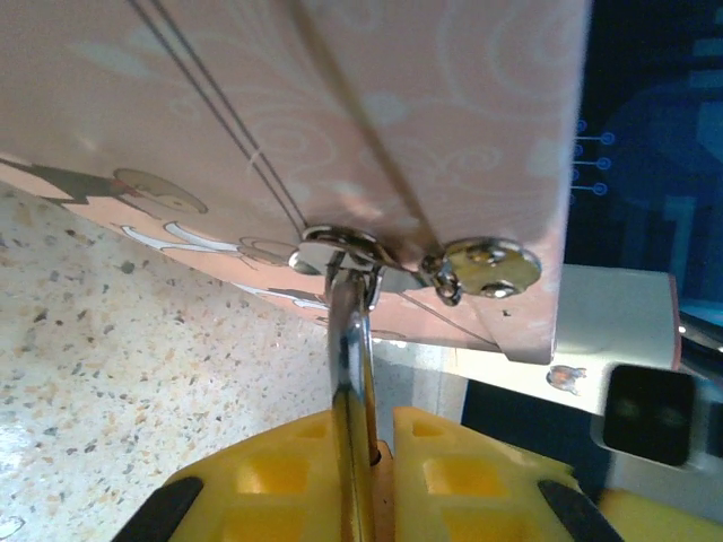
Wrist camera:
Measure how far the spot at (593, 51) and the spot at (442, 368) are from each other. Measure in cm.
53.6 cm
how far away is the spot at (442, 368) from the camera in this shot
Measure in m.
0.451 m
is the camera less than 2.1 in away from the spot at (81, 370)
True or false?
false
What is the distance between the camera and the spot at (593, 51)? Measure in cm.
64.5 cm
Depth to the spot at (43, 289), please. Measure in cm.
9.6 cm
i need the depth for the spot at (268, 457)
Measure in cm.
7.0 cm
